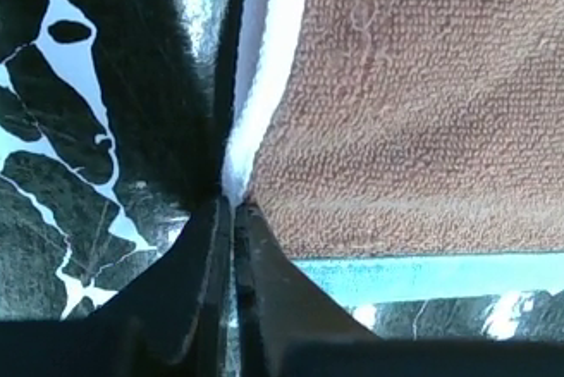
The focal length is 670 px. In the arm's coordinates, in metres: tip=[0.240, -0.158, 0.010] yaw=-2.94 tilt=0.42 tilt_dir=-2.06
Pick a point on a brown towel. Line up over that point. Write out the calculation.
Brown towel: at (542, 55)
Going straight down, the gripper lands at: (232, 222)
Offset right in the picture ≈ 0.067 m
Offset up in the picture ≈ 0.036 m
Picture right, in the arm's axes = (cos(yaw), sin(yaw)) = (cos(-2.94), sin(-2.94)) = (-0.980, -0.200)
Picture up, in the arm's axes = (-sin(yaw), cos(yaw)) = (0.200, -0.980)
Move = offset right · picture right + offset up · picture up = 0.067 · (-0.980, -0.200) + 0.036 · (0.200, -0.980) = (-0.058, -0.049) m
Goal = tip + move = (0.240, -0.158) + (-0.058, -0.049) = (0.182, -0.207) m
Length of the move = √((-0.058)² + (-0.049)²) = 0.076 m
Lined up before moving (within 0.02 m)? 0.076 ≥ 0.02, so no
